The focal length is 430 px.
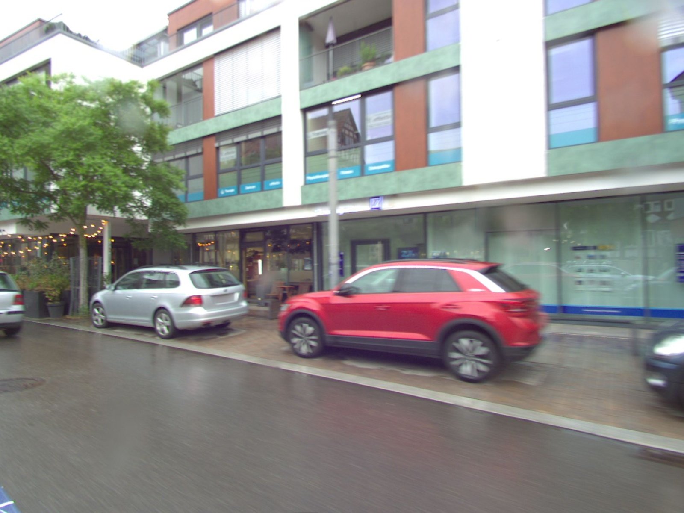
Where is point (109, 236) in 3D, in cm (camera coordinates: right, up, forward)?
(-1129, 96, 1986)

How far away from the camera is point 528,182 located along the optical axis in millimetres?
10215

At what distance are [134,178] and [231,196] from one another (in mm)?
4049

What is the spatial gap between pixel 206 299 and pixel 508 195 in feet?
23.9

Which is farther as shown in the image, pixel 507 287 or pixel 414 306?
pixel 414 306

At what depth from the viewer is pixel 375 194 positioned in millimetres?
11896

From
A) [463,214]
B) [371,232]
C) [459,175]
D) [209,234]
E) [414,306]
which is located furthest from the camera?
[209,234]

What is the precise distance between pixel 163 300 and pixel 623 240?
1062cm

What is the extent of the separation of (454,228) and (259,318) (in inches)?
243

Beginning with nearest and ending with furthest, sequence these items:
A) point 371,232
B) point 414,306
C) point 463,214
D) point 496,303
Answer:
point 496,303 < point 414,306 < point 463,214 < point 371,232

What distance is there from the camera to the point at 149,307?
867cm

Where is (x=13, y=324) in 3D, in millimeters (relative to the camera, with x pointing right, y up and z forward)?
(-6151, -1234, 7541)

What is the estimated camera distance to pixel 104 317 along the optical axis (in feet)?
31.8

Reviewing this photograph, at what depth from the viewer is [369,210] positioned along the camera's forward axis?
12213 mm

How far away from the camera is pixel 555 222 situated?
1109 centimetres

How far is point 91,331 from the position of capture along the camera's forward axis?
11932 millimetres

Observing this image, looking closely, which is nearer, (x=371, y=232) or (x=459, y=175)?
(x=459, y=175)

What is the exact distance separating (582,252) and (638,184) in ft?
7.34

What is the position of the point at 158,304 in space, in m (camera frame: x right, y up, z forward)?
(-3.76, -0.95, 8.47)

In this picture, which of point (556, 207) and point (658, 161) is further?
point (556, 207)

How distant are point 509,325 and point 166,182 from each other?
10.5m

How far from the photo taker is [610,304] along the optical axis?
10777mm

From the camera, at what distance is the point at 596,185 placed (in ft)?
31.3
